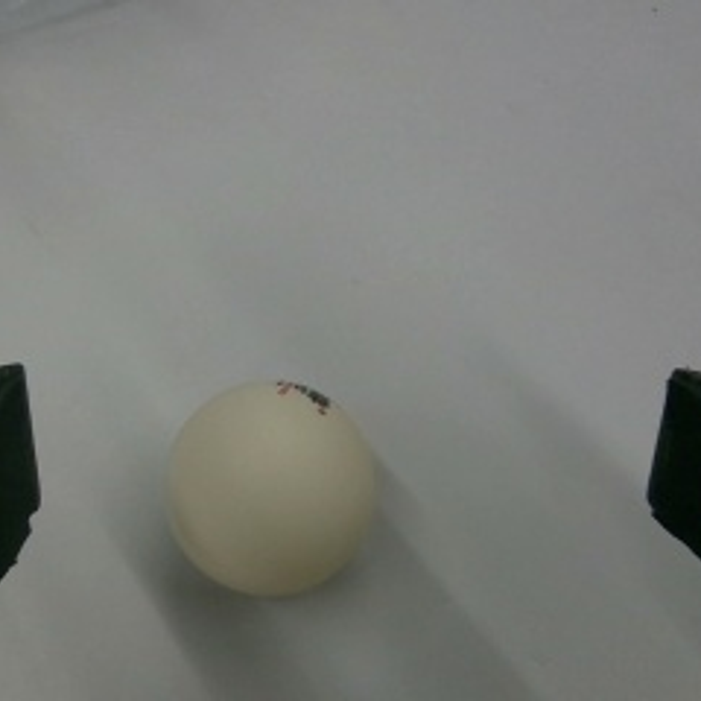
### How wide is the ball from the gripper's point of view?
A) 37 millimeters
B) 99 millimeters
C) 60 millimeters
A)

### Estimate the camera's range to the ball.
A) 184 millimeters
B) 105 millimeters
B)

